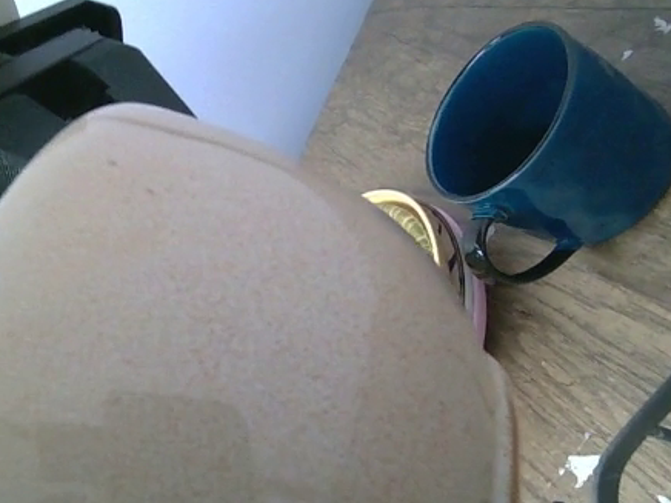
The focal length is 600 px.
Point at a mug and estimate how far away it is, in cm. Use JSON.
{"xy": [548, 143], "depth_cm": 25.2}
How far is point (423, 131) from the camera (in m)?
0.483
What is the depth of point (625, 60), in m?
0.328
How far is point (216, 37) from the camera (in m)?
0.670
